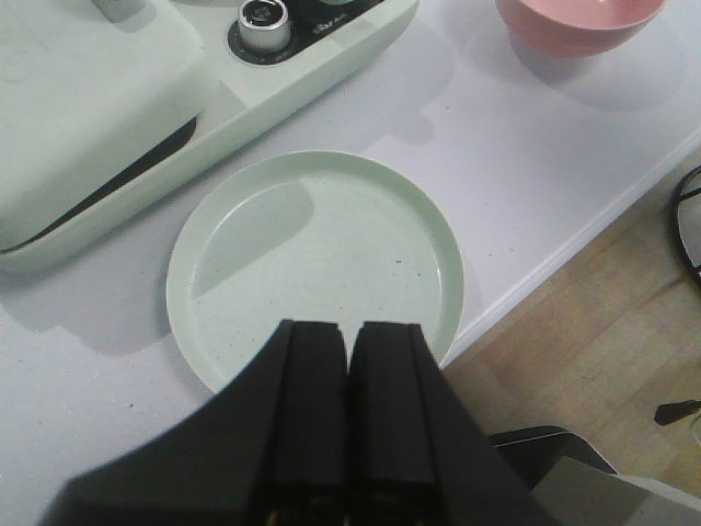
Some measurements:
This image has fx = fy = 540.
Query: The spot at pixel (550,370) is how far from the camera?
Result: Maybe 114.1 centimetres.
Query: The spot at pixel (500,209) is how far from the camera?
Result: Maybe 38.3 centimetres.
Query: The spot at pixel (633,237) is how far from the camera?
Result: Maybe 130.9 centimetres.
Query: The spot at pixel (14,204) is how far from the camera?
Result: Maybe 26.5 centimetres.
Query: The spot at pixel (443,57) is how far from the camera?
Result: Maybe 44.7 centimetres.
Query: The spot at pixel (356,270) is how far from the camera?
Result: Maybe 35.2 centimetres.
